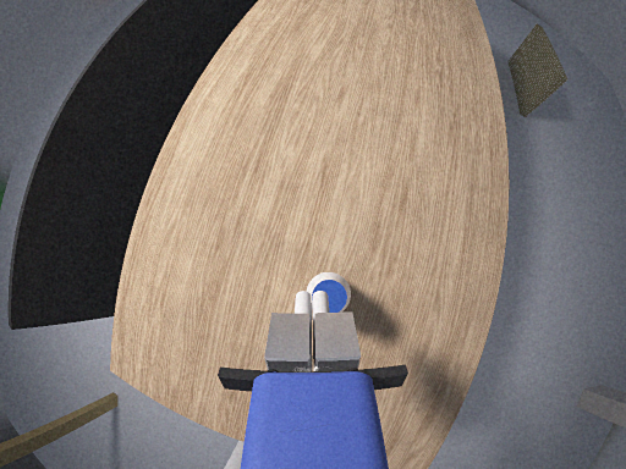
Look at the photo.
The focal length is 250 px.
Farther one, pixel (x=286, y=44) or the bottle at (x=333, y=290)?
pixel (x=286, y=44)
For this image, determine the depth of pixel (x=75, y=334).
about 120.2 centimetres
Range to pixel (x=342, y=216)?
about 30.7 centimetres
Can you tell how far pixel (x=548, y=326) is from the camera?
about 110.2 centimetres
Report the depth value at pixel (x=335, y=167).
about 31.7 centimetres
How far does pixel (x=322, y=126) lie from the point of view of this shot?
about 32.7 centimetres
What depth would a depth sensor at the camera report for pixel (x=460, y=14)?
about 37.6 centimetres
